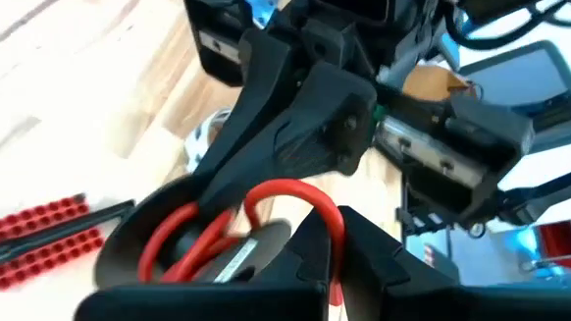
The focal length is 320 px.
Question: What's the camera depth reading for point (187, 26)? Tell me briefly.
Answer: Somewhere near 0.403 meters.

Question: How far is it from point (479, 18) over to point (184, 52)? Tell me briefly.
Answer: About 0.318 meters, straight-line.

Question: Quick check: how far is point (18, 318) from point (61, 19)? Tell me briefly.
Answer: About 0.254 meters, straight-line.

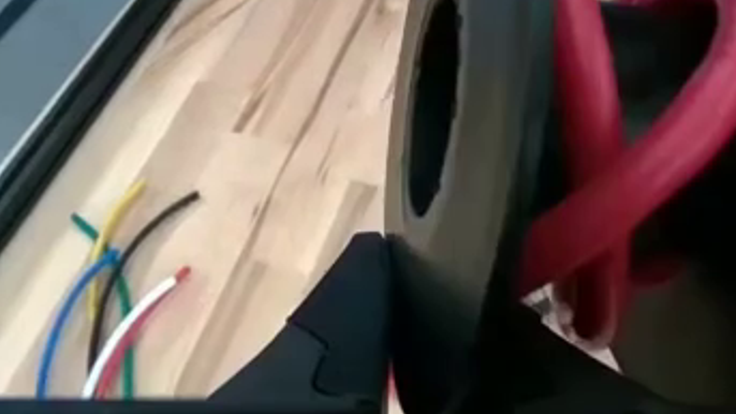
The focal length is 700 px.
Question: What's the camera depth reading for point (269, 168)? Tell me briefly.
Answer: Somewhere near 0.431 meters.

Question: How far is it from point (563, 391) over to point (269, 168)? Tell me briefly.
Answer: About 0.380 meters, straight-line.

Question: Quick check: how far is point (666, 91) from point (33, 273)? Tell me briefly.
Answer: About 0.390 meters, straight-line.

